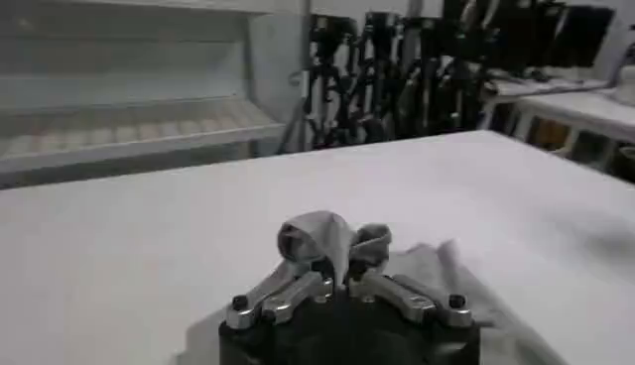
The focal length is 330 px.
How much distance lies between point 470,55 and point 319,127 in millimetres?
867

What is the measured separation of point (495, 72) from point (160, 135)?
1.800 meters

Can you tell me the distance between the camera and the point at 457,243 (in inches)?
18.55

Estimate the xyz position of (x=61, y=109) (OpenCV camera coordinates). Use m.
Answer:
(-0.835, -0.250, 1.053)

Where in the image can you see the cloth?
[322,238]

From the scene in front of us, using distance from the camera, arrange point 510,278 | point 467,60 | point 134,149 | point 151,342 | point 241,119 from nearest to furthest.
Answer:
point 151,342, point 510,278, point 134,149, point 241,119, point 467,60

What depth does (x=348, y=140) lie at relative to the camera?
4.401ft

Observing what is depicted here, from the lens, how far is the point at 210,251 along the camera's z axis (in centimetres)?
42.4

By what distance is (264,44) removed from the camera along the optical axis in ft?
4.199

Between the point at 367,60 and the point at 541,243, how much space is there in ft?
3.202

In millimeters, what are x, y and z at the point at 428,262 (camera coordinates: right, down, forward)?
(137, 95, 409)

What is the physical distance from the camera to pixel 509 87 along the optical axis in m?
1.714

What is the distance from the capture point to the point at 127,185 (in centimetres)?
55.2

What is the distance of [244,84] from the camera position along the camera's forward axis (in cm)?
131.8

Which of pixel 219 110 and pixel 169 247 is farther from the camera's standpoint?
pixel 219 110

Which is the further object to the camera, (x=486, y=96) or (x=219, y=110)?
(x=486, y=96)

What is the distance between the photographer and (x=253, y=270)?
398mm

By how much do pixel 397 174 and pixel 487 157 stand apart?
27.0 cm
